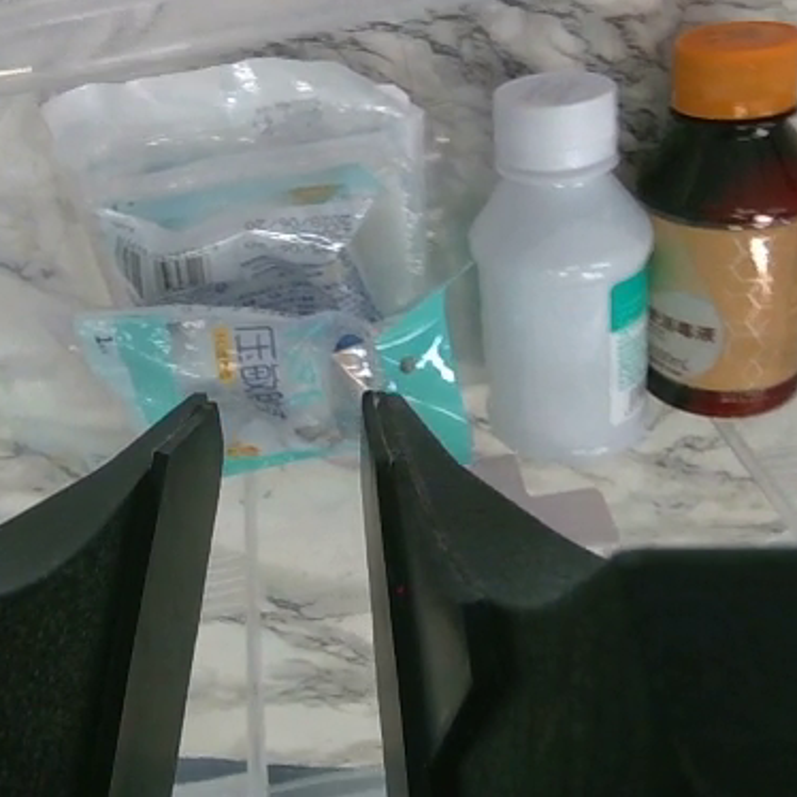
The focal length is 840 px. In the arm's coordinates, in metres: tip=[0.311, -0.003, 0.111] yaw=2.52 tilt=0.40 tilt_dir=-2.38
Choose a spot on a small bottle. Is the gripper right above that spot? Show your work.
Small bottle: at (561, 239)
Where the gripper would land: (278, 271)
Gap right in the image ≈ 0.067 m
Gap up in the image ≈ 0.008 m
Image right, in the arm's axes = (cos(yaw), sin(yaw)) = (cos(2.52), sin(2.52)) = (-0.813, 0.582)
Image up, in the arm's axes = (-sin(yaw), cos(yaw)) = (-0.582, -0.813)
Move = gap right × image right + gap up × image up = 0.067 × (-0.813, 0.582) + 0.008 × (-0.582, -0.813) = (-0.059, 0.032) m
Target = tip + move = (0.311, -0.003) + (-0.059, 0.032) = (0.252, 0.029) m
Distance to move = √((-0.059)² + 0.032²) = 0.067 m
Lined up (within 0.02 m)? 0.067 ≥ 0.02, so no
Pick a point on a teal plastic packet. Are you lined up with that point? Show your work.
Teal plastic packet: at (282, 378)
Where the gripper would land: (278, 271)
Gap right in the image ≈ 0.000 m
Gap up in the image ≈ -0.021 m
Image right, in the arm's axes = (cos(yaw), sin(yaw)) = (cos(2.52), sin(2.52)) = (-0.813, 0.582)
Image up, in the arm's axes = (-sin(yaw), cos(yaw)) = (-0.582, -0.813)
Move = gap right × image right + gap up × image up = 0.000 × (-0.813, 0.582) + (-0.021) × (-0.582, -0.813) = (0.012, 0.017) m
Target = tip + move = (0.311, -0.003) + (0.012, 0.017) = (0.323, 0.014) m
Distance to move = √(0.012² + 0.017²) = 0.021 m
Lined up (within 0.02 m)? 0.021 ≥ 0.02, so no
